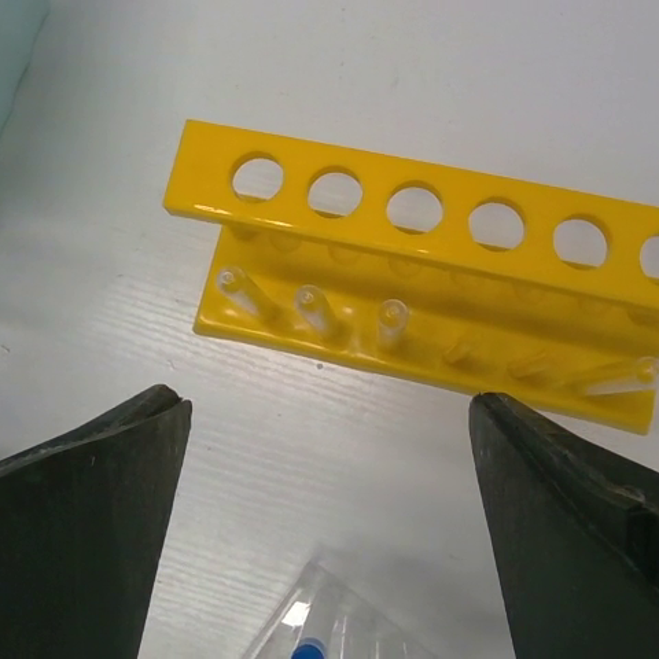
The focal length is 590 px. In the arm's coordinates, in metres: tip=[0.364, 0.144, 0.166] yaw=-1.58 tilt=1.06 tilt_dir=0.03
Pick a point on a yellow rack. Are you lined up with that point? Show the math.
Yellow rack: at (472, 240)
Going straight down, the gripper lands at: (352, 420)
Offset right in the picture ≈ 0.048 m
Offset up in the picture ≈ 0.063 m
Picture right, in the arm's axes = (cos(yaw), sin(yaw)) = (cos(-1.58), sin(-1.58)) = (-0.009, -1.000)
Picture up, in the arm's axes = (-sin(yaw), cos(yaw)) = (1.000, -0.009)
Move = offset right · picture right + offset up · picture up = 0.048 · (-0.009, -1.000) + 0.063 · (1.000, -0.009) = (0.063, -0.049) m
Goal = tip + move = (0.364, 0.144) + (0.063, -0.049) = (0.427, 0.095) m
Length of the move = √(0.063² + (-0.049)²) = 0.080 m
Lined up (within 0.02 m)? 0.080 ≥ 0.02, so no
